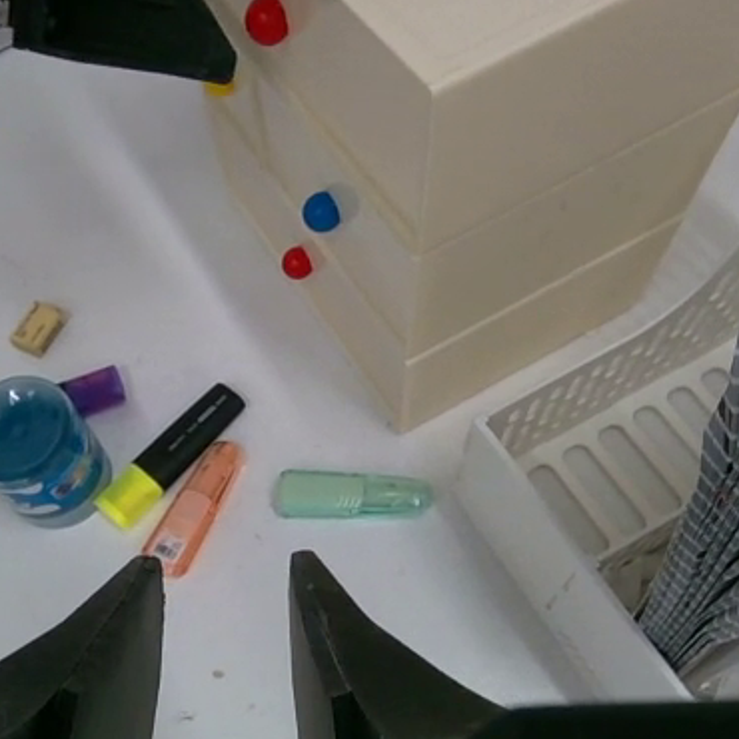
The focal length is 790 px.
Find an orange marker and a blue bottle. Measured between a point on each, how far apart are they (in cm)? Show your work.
Orange marker: at (176, 542), depth ≈ 43.5 cm
Blue bottle: at (24, 442), depth ≈ 40.4 cm
Difference in the image plane ≈ 9.2 cm
Depth difference = 43.5 - 40.4 = 3.1 cm
Distance = √(difference in the image plane² + depth difference²) = √(9.2² + 3.1²) = 9.7 cm
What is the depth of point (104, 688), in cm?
9.2
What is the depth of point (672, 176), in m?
0.357
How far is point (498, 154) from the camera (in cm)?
28.0
